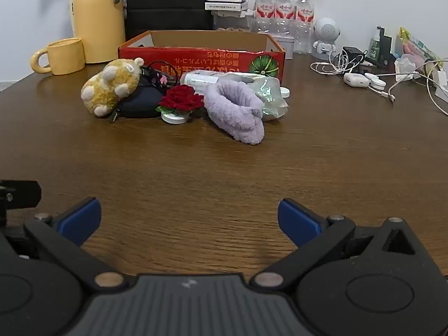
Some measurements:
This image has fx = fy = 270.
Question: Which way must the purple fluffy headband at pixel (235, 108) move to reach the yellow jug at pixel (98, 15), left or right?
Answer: left

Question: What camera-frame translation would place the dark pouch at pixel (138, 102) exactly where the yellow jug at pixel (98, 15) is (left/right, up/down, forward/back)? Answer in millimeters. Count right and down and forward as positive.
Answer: [-155, -251, 220]

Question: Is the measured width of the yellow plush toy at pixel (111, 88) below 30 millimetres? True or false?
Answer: false

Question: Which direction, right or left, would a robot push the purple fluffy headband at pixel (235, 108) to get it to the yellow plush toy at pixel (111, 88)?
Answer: left

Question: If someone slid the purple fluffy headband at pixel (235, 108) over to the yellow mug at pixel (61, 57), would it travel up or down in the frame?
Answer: up

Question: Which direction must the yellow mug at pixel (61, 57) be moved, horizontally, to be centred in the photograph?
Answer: right

